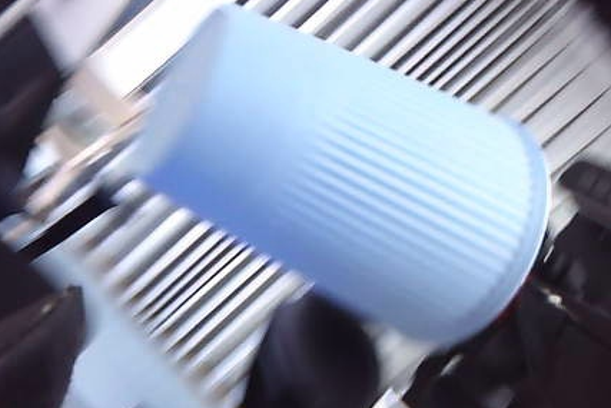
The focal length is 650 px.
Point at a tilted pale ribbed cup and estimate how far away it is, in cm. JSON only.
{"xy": [335, 173], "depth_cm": 18.3}
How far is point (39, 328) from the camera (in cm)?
11.1
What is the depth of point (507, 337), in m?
0.353
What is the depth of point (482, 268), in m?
0.183
